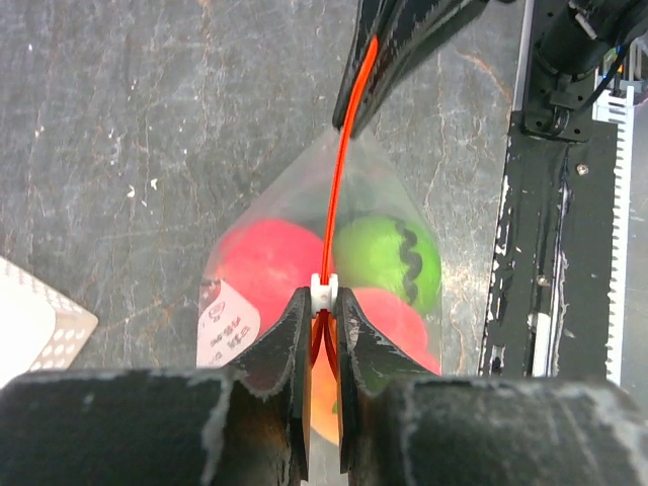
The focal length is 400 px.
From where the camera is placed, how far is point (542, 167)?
40.6 centimetres

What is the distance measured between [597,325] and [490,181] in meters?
0.169

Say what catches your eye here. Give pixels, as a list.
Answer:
- orange-red zipper (339, 172)
- white label (228, 324)

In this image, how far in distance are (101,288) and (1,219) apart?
0.430 feet

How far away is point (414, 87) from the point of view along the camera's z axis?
0.429 m

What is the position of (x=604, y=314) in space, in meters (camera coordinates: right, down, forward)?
(0.260, 0.068, 0.370)

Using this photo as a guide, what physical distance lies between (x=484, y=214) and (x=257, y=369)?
366 mm

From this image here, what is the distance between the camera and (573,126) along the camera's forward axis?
0.408m

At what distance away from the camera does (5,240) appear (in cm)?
38.9

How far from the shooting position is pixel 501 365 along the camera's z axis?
0.362 m

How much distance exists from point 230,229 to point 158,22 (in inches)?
10.53

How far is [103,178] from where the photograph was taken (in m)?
0.404

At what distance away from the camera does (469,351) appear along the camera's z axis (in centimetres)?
36.5

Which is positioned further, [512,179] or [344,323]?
[512,179]

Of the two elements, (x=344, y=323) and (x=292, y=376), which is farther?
(x=344, y=323)

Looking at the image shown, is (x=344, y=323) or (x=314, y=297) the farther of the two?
(x=314, y=297)

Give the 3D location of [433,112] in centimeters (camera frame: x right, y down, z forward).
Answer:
(11.1, -13.9, 42.2)

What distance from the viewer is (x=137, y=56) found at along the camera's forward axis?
0.438 m
